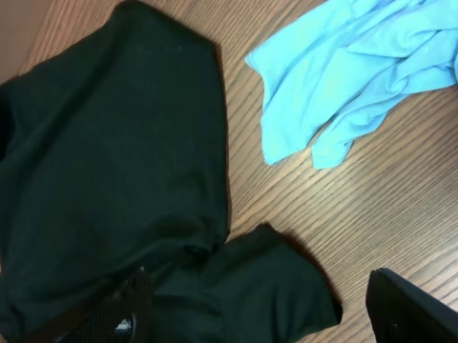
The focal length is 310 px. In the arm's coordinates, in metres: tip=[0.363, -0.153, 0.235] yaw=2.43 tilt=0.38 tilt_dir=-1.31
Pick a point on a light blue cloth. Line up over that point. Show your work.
Light blue cloth: pixel (368, 51)
Where the gripper would land: (334, 158)
Error right in the image ≈ 0.026 m
Error up in the image ≈ 0.095 m
Image right, in the arm's axes = (cos(yaw), sin(yaw)) = (cos(2.43), sin(2.43)) = (-0.757, 0.653)
Image up, in the arm's axes = (-sin(yaw), cos(yaw)) = (-0.653, -0.757)
Move = error right * image right + error up * image up = 0.026 * (-0.757, 0.653) + 0.095 * (-0.653, -0.757) = (-0.082, -0.055) m
Target = tip + move = (0.363, -0.153) + (-0.082, -0.055) = (0.281, -0.208) m
Distance to move = sqrt((-0.082)^2 + (-0.055)^2) = 0.099 m
Lined up to begin with (within 0.02 m)? 0.099 >= 0.02, so no
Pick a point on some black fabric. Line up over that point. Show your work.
Black fabric: pixel (105, 181)
Where the gripper would land: (334, 158)
Error right in the image ≈ -0.314 m
Error up in the image ≈ -0.055 m
Image right, in the arm's axes = (cos(yaw), sin(yaw)) = (cos(2.43), sin(2.43)) = (-0.757, 0.653)
Image up, in the arm's axes = (-sin(yaw), cos(yaw)) = (-0.653, -0.757)
Move = error right * image right + error up * image up = -0.314 * (-0.757, 0.653) + (-0.055) * (-0.653, -0.757) = (0.274, -0.163) m
Target = tip + move = (0.363, -0.153) + (0.274, -0.163) = (0.637, -0.316) m
Distance to move = sqrt(0.274^2 + (-0.163)^2) = 0.319 m
Lined up to begin with (within 0.02 m)? 0.319 >= 0.02, so no
